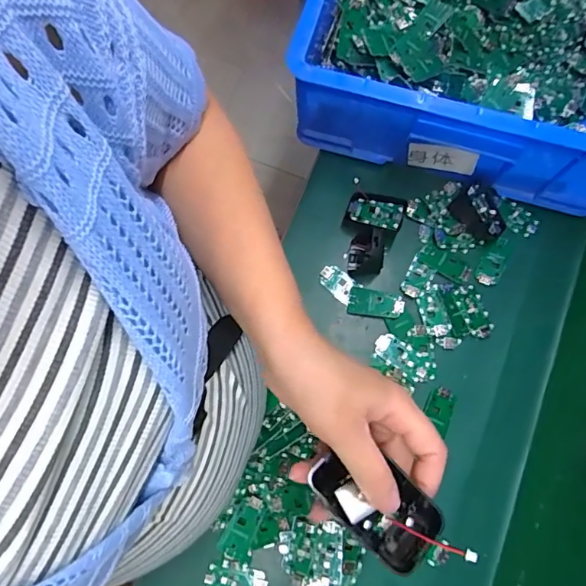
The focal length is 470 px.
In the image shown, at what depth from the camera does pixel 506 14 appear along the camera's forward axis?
595 mm

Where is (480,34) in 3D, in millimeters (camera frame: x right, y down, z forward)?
(249, -345, 622)

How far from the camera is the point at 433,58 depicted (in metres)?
0.524

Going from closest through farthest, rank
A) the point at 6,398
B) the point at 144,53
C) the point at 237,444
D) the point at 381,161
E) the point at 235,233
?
the point at 6,398 → the point at 144,53 → the point at 235,233 → the point at 237,444 → the point at 381,161

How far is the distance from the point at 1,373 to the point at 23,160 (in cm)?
7.5

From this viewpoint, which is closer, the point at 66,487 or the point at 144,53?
the point at 66,487

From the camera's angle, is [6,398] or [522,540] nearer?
[6,398]

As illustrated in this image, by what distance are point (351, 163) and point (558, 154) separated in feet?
0.775

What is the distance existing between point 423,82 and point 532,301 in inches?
11.29

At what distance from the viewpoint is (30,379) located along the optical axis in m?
0.174

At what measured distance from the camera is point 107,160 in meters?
0.181

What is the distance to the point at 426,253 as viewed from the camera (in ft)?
1.882

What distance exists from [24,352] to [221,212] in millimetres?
160

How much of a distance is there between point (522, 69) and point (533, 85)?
0.031 meters

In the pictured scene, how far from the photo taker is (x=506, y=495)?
517mm

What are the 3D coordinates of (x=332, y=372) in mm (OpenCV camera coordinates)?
(22, 44, 257)

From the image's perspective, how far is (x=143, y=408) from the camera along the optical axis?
220 millimetres

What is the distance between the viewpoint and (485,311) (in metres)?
0.557

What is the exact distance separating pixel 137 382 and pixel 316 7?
0.455 meters

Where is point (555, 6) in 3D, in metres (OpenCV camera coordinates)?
(0.342, -0.372, 0.607)

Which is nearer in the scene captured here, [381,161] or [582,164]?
[582,164]

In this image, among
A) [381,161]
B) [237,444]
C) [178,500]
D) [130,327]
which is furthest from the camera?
[381,161]

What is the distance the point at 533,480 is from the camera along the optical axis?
648mm
